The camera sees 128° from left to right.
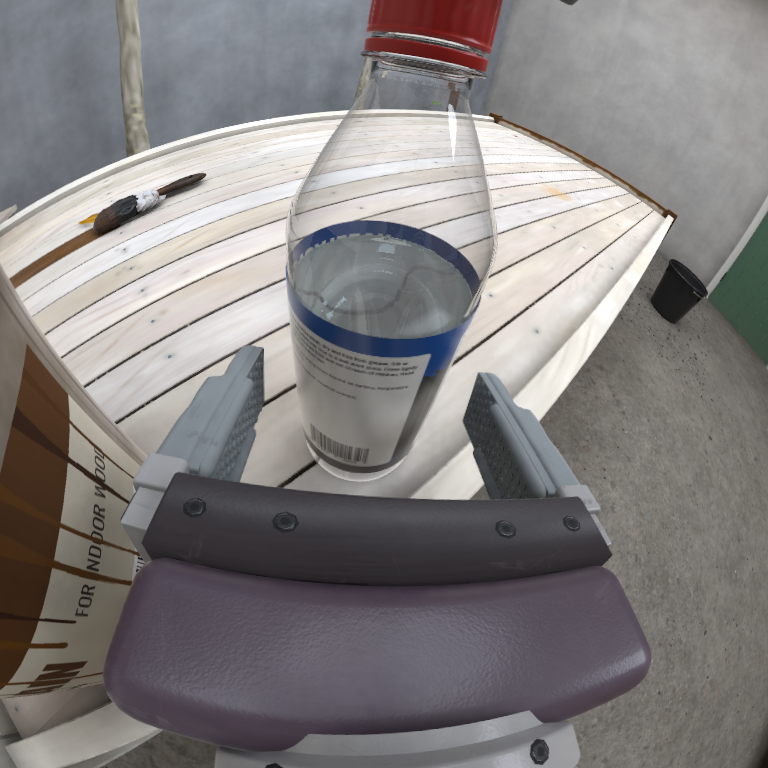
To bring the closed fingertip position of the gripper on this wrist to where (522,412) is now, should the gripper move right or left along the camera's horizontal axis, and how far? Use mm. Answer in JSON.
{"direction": "right", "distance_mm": 60}

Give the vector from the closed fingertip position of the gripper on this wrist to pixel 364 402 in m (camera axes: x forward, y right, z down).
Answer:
(-0.017, -0.001, 0.006)

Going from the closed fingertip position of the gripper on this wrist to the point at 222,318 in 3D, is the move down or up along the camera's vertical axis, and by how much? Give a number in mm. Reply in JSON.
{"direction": "up", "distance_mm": 61}

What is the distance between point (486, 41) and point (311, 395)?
14.6cm

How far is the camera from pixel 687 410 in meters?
1.020

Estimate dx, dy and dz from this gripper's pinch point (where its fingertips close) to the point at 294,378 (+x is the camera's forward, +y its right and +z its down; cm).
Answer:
(10.7, -6.3, -0.5)

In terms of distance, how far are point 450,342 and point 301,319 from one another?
0.053 meters

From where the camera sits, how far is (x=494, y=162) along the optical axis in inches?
28.22

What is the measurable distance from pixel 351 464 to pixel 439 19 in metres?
0.196

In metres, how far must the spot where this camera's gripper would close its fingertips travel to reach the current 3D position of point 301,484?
0.100

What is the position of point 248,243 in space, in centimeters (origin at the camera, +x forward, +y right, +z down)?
(36.0, -15.9, -16.5)

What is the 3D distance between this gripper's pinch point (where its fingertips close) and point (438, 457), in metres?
0.109

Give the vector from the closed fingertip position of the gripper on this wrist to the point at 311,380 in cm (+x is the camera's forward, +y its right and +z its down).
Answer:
(-1.3, -2.4, -0.3)

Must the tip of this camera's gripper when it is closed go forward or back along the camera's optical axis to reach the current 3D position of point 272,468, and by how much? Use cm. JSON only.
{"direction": "forward", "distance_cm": 6.3}

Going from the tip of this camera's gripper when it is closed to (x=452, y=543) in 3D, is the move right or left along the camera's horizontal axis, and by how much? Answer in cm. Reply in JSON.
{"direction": "right", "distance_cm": 1.9}

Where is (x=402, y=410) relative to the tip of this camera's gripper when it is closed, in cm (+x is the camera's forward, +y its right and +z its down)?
(-0.8, 1.4, 1.0)

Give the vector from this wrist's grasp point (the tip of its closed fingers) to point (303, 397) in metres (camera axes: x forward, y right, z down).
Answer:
(0.009, -0.032, 0.005)

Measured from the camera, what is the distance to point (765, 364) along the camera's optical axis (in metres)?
1.486

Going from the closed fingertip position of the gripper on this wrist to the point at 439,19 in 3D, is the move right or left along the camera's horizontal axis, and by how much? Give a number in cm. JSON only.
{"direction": "right", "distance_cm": 1.9}

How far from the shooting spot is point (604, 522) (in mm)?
726
